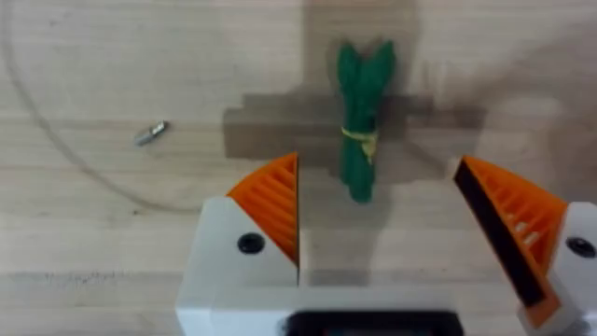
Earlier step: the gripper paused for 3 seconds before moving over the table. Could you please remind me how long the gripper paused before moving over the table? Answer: The gripper paused for 3 seconds.
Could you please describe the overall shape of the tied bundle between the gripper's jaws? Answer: Long and narrow, forked at one end
Camera-to-vegetable at pixel (363, 116) range? Give it in inches. Just the number. Answer: 8
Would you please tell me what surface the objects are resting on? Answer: They are resting on a pale wooden surface.
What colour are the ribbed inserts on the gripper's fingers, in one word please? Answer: Orange
please estimate depth for the spot at (306, 273)
Give it in inches. Just the number. Answer: 12
